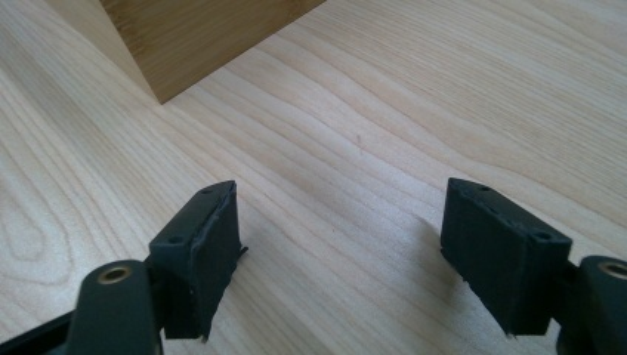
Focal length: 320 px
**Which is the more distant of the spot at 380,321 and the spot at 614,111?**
The spot at 614,111 is deeper.

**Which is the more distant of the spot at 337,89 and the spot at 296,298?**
The spot at 337,89 is deeper.

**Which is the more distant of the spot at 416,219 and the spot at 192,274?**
The spot at 416,219 is deeper.

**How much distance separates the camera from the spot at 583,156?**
Estimated at 12 centimeters.

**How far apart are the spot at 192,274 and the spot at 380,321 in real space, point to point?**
They're about 6 centimeters apart.

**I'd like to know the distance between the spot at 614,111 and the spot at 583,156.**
About 3 centimeters.

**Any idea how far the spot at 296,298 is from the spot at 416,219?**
My estimate is 5 centimeters.

